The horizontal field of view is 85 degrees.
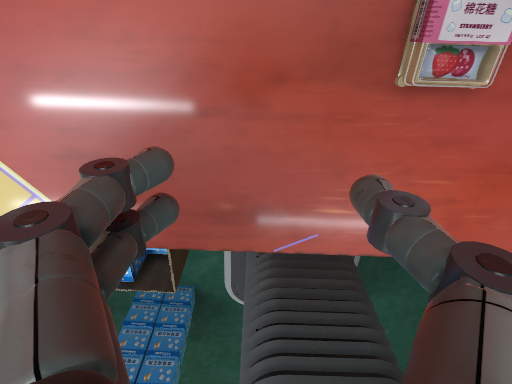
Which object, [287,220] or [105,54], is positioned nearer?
[105,54]

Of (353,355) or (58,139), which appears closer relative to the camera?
(58,139)

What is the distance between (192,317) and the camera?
60.10 inches

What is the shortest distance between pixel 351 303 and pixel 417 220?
57.3 cm

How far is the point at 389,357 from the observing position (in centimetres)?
52.2

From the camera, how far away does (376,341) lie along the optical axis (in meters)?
0.541

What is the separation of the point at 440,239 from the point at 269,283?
0.600 m

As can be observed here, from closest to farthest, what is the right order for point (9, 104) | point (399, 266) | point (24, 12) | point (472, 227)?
point (24, 12) → point (9, 104) → point (472, 227) → point (399, 266)

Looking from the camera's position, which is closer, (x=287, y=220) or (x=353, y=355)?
(x=287, y=220)

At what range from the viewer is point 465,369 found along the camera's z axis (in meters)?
0.050

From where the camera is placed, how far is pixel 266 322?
22.37 inches

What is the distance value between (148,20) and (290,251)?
0.242m

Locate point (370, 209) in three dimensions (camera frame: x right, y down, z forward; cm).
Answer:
(4.5, 0.7, 11.0)

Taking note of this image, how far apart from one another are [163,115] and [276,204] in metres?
0.129

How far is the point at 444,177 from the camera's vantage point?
25.8 centimetres

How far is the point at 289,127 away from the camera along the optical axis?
0.773 ft

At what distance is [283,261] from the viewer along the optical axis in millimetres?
704

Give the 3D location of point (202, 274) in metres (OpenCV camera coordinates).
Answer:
(-0.260, 0.401, 1.364)

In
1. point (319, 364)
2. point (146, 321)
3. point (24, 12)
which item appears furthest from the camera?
point (146, 321)

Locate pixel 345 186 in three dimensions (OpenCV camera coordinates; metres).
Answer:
(0.084, -0.005, 0.263)

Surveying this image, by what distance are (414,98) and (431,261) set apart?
7.30 inches

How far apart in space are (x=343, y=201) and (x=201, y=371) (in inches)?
76.71

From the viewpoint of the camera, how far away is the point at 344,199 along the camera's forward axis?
270mm
